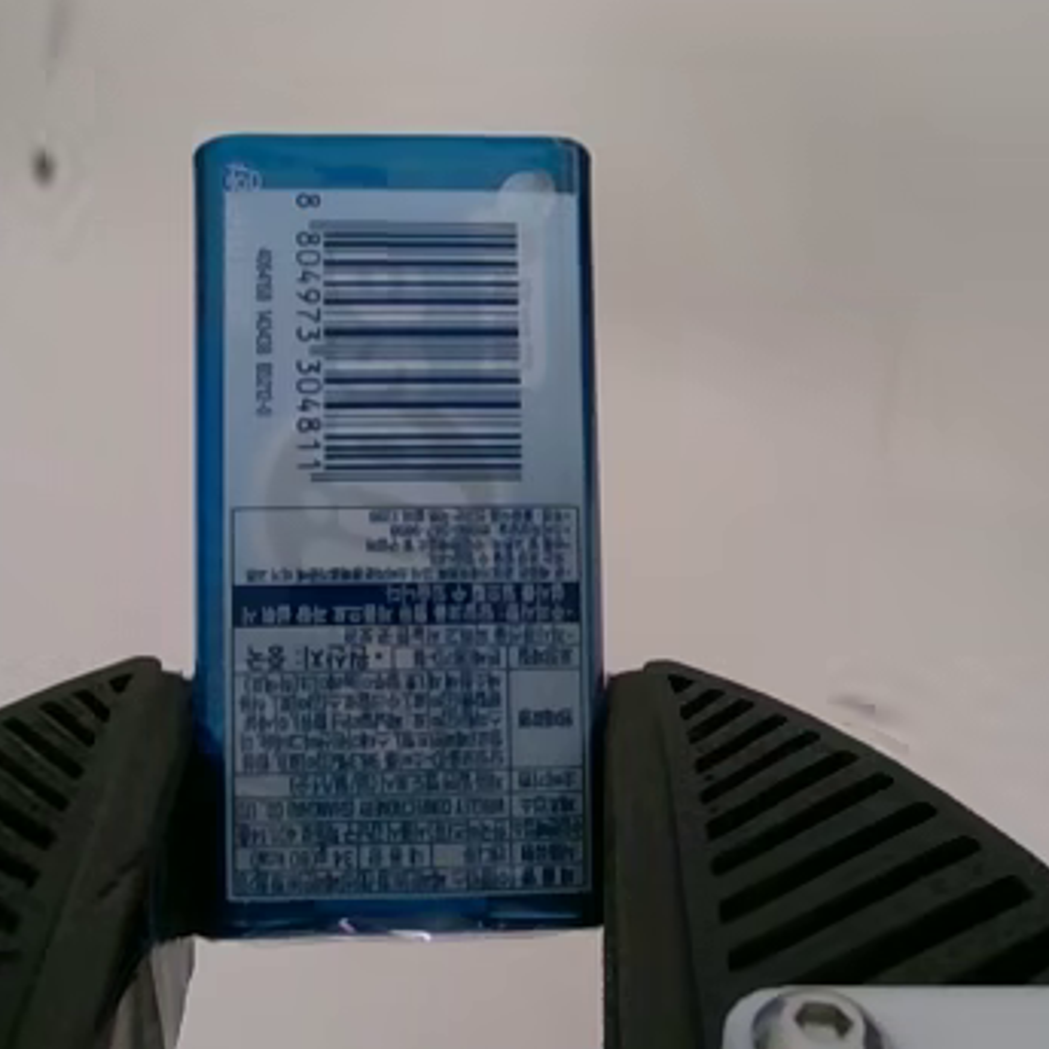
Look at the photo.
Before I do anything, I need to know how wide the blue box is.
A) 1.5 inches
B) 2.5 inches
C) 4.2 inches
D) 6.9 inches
A
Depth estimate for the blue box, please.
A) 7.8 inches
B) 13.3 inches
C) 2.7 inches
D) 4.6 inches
D
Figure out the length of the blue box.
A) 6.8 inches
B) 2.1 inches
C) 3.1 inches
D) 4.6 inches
C
